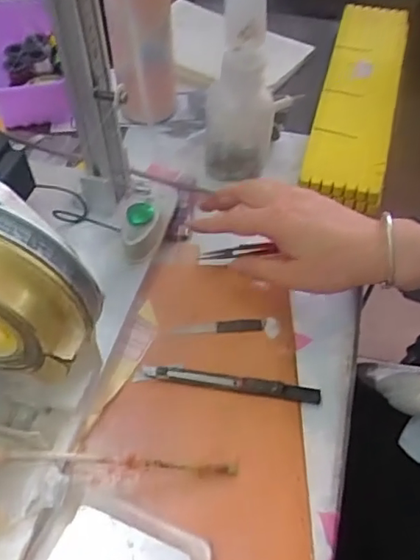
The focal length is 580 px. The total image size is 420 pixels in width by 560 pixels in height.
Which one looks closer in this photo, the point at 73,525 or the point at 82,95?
the point at 73,525

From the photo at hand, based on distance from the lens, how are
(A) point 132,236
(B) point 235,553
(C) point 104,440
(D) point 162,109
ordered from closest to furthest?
(B) point 235,553, (C) point 104,440, (A) point 132,236, (D) point 162,109

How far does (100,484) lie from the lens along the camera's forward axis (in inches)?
16.06

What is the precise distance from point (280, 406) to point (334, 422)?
42 millimetres

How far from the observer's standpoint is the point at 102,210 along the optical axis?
0.541 m

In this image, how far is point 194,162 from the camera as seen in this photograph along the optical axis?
59.9 cm

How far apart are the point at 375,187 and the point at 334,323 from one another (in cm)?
15.5

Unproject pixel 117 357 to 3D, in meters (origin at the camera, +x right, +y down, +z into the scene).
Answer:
(-0.074, 0.062, 0.466)

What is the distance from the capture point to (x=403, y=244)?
0.430 metres

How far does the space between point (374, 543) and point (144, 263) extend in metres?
0.308

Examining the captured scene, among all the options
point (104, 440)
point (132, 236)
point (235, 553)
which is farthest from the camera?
point (132, 236)

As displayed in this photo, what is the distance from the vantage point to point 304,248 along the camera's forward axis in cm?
43.2

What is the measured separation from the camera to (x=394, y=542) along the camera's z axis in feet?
1.602

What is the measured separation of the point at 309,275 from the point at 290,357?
74 millimetres

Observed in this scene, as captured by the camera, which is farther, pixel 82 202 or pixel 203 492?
pixel 82 202

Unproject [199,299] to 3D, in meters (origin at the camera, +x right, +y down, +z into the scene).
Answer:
(-0.009, 0.017, 0.496)

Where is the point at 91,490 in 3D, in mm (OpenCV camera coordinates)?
(-82, 145, 406)

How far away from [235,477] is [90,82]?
1.010ft

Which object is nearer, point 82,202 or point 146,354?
point 146,354

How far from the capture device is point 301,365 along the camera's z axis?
46.4cm

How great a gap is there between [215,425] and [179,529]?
0.250 feet

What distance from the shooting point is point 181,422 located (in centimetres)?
43.3

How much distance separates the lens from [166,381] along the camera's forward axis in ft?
1.487
